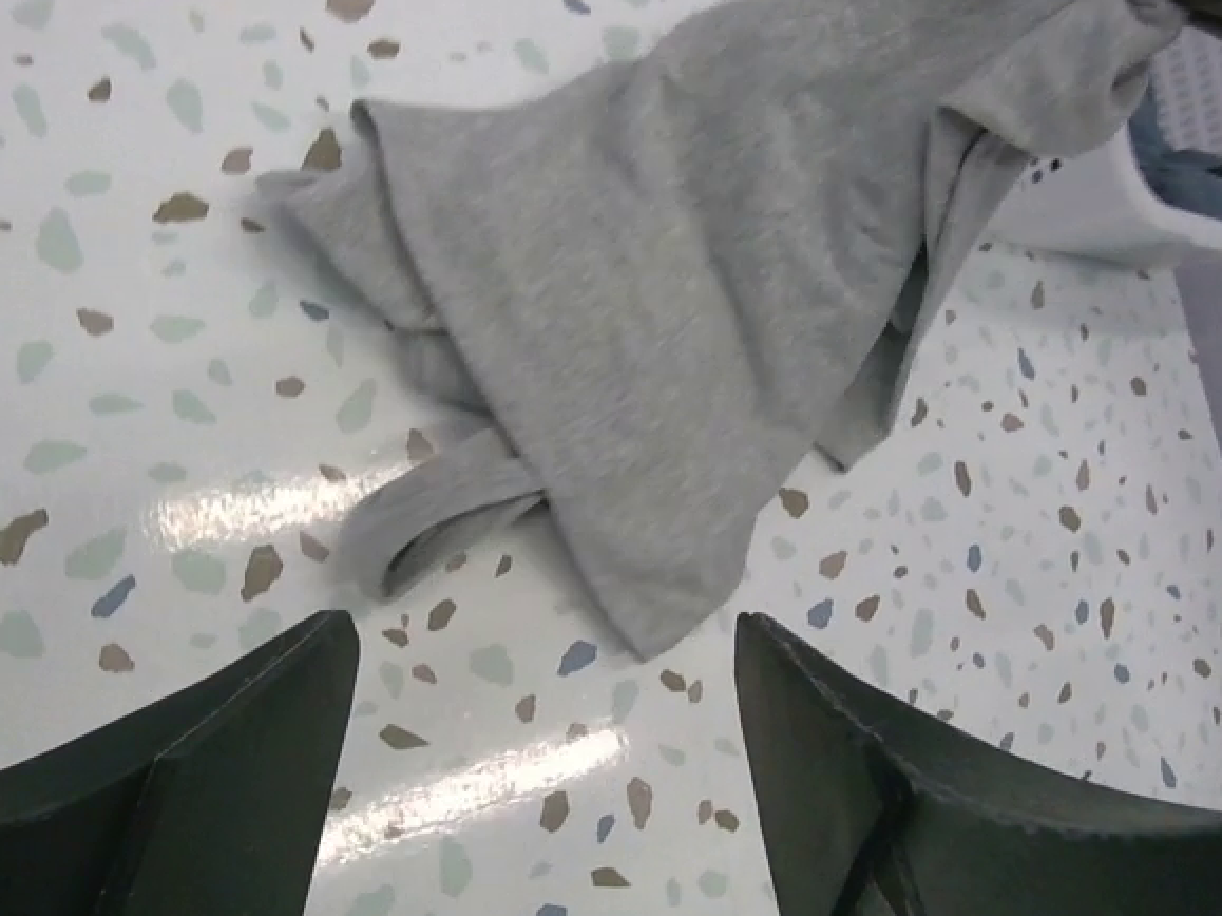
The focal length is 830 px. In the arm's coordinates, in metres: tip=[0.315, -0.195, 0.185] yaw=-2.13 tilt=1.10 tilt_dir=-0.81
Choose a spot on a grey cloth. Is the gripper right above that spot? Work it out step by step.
Grey cloth: pixel (661, 260)
Going straight down, the gripper lands at: (352, 646)
Gap right in the image ≈ 0.114 m
Gap up in the image ≈ 0.162 m
Image right, in the arm's axes = (cos(yaw), sin(yaw)) = (cos(-2.13), sin(-2.13)) = (-0.531, -0.848)
Image up, in the arm's axes = (-sin(yaw), cos(yaw)) = (0.848, -0.531)
Move = gap right × image right + gap up × image up = 0.114 × (-0.531, -0.848) + 0.162 × (0.848, -0.531) = (0.077, -0.183) m
Target = tip + move = (0.315, -0.195) + (0.077, -0.183) = (0.392, -0.378) m
Length of the move = √(0.077² + (-0.183)²) = 0.199 m
Lined up (within 0.02 m)? 0.199 ≥ 0.02, so no
